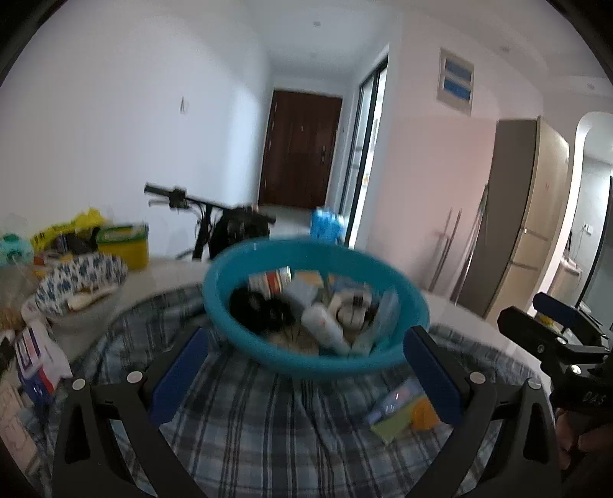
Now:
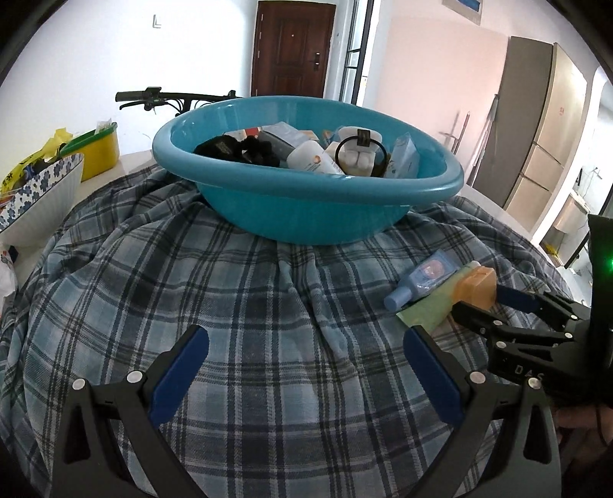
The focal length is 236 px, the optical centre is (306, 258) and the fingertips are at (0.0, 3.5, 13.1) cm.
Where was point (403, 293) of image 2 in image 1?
[375, 414]
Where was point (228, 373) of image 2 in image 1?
[263, 458]
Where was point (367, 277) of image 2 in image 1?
[353, 403]
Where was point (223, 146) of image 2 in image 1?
[254, 301]
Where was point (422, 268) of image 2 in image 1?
[393, 394]
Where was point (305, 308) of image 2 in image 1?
[311, 423]
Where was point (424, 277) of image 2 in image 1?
[392, 402]
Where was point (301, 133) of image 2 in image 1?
[311, 285]
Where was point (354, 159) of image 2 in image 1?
[349, 318]
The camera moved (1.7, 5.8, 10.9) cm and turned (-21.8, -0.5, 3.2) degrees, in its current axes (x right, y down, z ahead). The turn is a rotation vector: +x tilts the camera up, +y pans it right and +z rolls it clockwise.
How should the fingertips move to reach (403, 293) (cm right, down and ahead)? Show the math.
In image 1: (375, 414)
Lens distortion: too large to triangulate
Depth ≈ 17.5 cm
Right of the camera ≈ 7.7 cm
Down from the camera ≈ 2.7 cm
From the fingertips = (right, down, depth) - fingertips = (7.7, 2.7, 17.5) - (0.0, 3.5, 13.1) = (7.7, -0.8, 4.4) cm
Between the fingers? no
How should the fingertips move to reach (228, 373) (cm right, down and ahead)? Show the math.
In image 1: (263, 458)
Lens distortion: large, but it mostly cancels out here
With the camera's turn undone = (263, 458) rotated by (21.8, 0.5, -3.2) degrees = (280, 338)
Shift in x = 280 - 228 = 52 px
Pixels from centre = 280 - 306 = -26 px
Depth = (focal length × move right - pixels from centre × move ahead) / shift = (236 × 1.7 - (-26) × 10.9) / 52 = (401.2 - (-283.4)) / 52 = 684.6 / 52 = 13.2 cm
Right of the camera ≈ -4.9 cm
Down from the camera ≈ 7.3 cm
From the fingertips = (right, down, depth) - fingertips = (-4.9, 7.3, 13.2) - (0.0, 3.5, 13.1) = (-4.9, 3.8, 0.1) cm
Between the fingers? no
